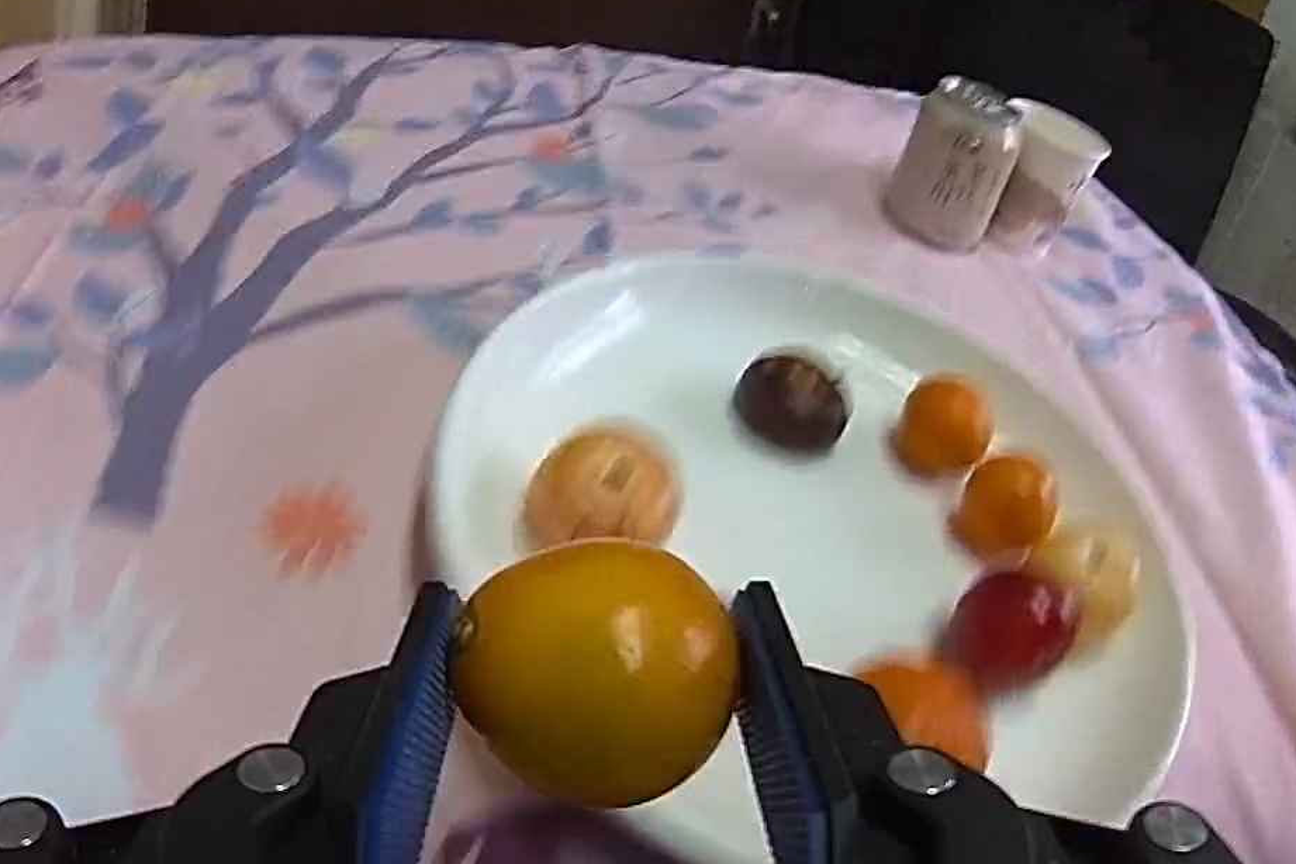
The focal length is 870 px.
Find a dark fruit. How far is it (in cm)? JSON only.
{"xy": [1015, 621], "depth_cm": 22.2}
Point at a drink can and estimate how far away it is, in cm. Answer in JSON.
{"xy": [944, 189], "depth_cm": 45.8}
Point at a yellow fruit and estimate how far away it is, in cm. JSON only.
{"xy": [593, 664], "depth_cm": 10.1}
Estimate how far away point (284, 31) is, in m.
1.007
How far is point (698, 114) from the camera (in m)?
0.540
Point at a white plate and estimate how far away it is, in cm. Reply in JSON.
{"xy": [648, 341], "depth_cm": 31.9}
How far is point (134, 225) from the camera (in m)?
0.346
